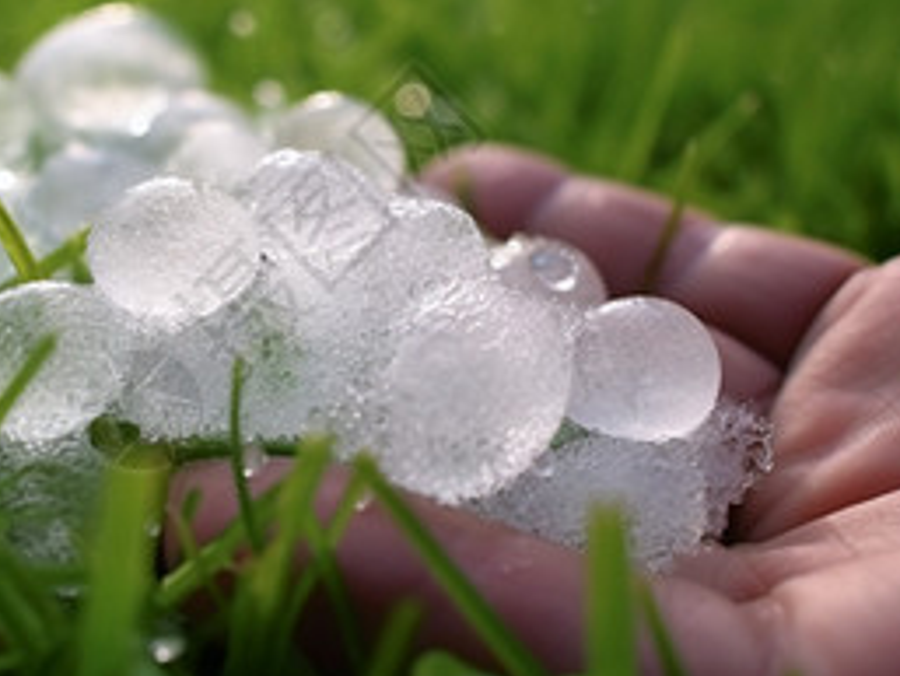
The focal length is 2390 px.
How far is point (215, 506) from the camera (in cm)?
34.0
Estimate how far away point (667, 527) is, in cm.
35.8
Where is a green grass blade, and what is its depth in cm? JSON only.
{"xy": [464, 593], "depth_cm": 30.8}
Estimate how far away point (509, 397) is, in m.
0.344
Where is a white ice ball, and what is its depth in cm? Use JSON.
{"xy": [110, 71], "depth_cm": 50.0}
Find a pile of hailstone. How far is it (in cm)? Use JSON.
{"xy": [257, 299], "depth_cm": 37.0}
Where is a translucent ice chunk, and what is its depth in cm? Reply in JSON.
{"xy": [639, 485], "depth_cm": 36.0}
